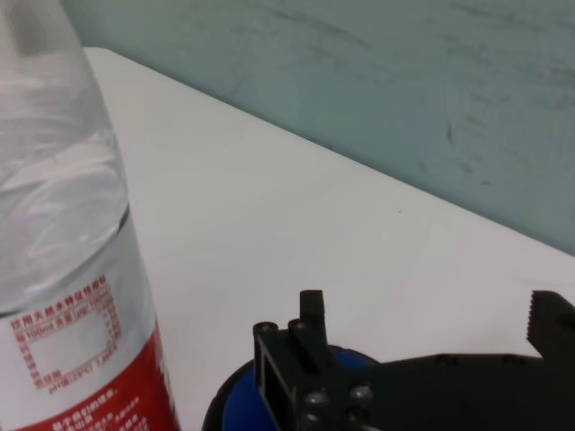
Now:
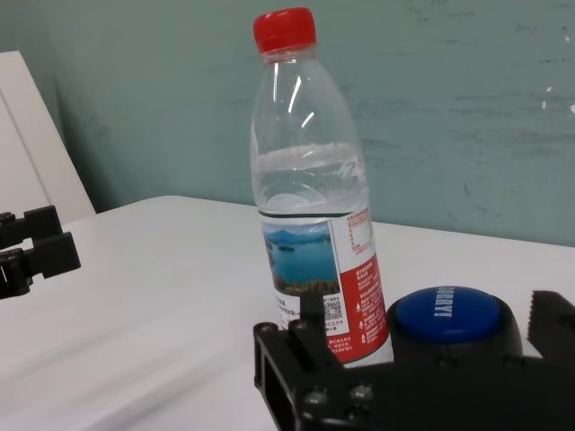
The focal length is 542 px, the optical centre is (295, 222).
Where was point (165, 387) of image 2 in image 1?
out of view
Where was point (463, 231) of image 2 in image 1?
[434, 191]
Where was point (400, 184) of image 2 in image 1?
[362, 104]
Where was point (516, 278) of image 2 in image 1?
[479, 309]
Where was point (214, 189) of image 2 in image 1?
[147, 54]
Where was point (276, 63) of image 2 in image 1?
out of view
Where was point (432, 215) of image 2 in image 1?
[398, 158]
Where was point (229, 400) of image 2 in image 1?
out of view
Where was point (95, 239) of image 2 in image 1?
out of view
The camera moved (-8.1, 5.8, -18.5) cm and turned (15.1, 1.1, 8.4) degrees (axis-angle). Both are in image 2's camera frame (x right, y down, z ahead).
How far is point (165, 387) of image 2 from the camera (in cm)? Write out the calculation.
Match in image 1: out of view, so can't triangulate
Estimated depth ≈ 37.8 cm
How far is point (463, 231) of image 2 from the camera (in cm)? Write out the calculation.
Match in image 1: (434, 191)
Lens distortion: small
With the camera's turn undone = (434, 191) rotated by (-15.1, -1.1, -8.4) degrees = (429, 315)
Disparity in y = 315 - 231 = 84 px
Pixels from centre = 315 - 222 = 93 px
Depth = (focal length × move down - pixels from centre × move ahead) / disparity = (542 × 5.8 - 93 × (-18.5)) / 84 = (3143.6 - (-1720.5)) / 84 = 4864.1 / 84 = 57.9 cm
